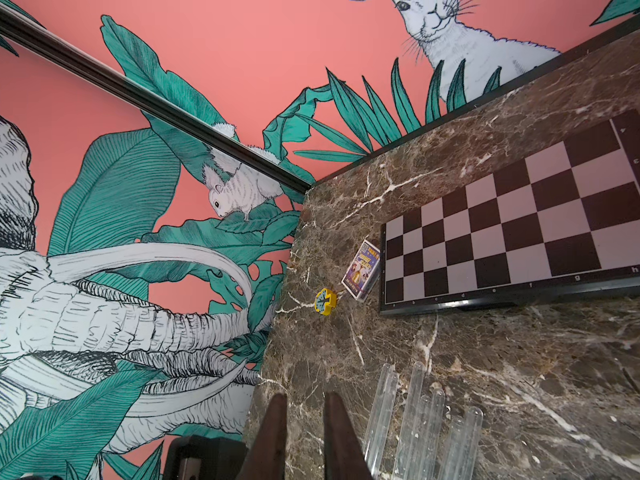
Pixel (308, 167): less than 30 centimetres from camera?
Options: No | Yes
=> No
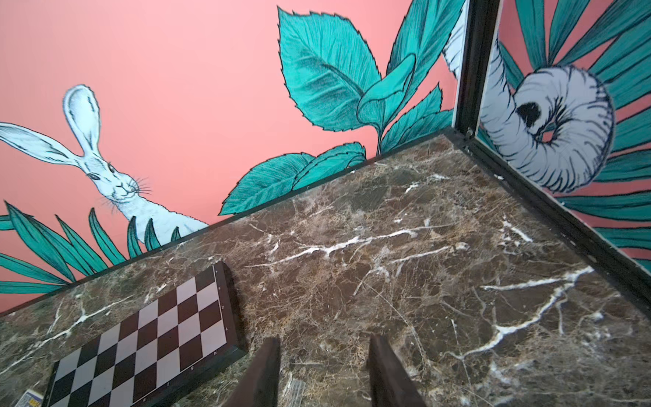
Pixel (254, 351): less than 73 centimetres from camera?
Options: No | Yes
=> Yes
